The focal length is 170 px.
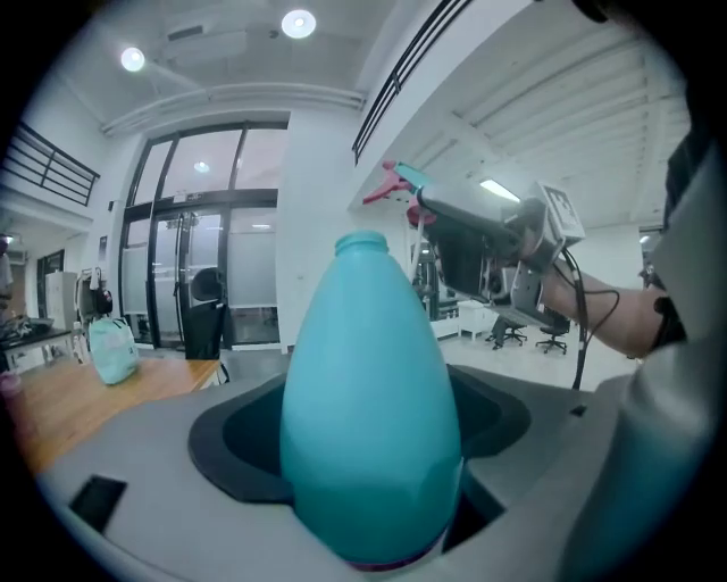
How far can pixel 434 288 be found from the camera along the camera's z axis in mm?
3101

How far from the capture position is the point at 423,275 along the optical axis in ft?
10.02

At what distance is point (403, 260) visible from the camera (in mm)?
3031

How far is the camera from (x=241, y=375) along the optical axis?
1672 mm

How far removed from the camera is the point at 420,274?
3050 mm

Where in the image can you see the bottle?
(369,408)
